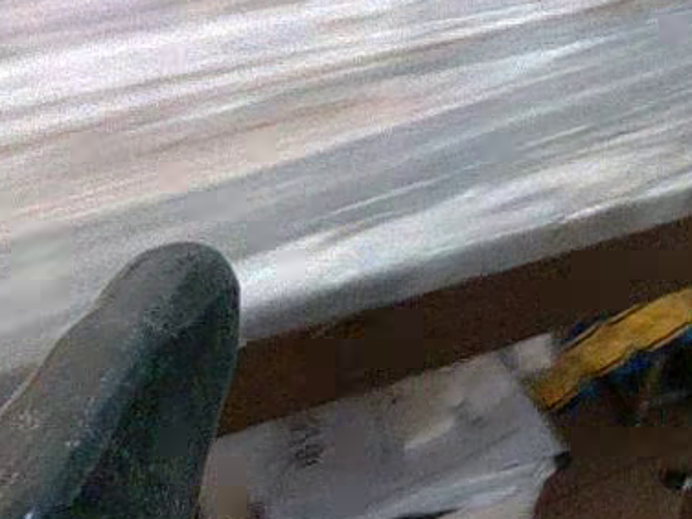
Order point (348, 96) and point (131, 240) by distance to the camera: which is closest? point (131, 240)
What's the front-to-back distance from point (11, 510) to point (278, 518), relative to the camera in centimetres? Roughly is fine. 67
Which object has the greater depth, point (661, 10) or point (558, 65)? point (661, 10)
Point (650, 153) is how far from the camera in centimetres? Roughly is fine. 31
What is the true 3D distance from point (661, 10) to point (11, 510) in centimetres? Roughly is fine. 52
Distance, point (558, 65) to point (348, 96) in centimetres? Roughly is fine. 12
